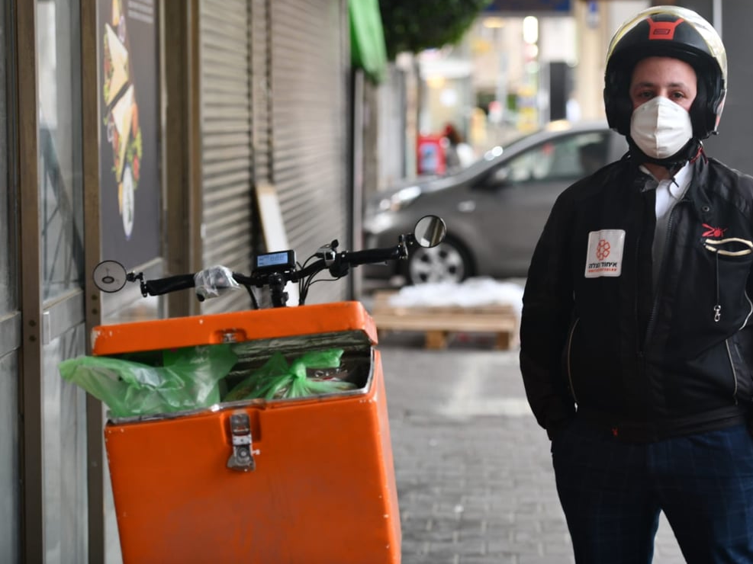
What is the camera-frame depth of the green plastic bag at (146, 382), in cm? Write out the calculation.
Opposite edges: (61, 377), (237, 361)
Physical size parallel to the image plane ≈ 35.6 cm
Size in the image = √((237 - 61)² + (377 - 361)²) = 177 px
Focal length ≈ 1310 px
Distance from the camera = focal length · physical size / size in the image = 1310 · 35.6 / 177 = 263.5 cm
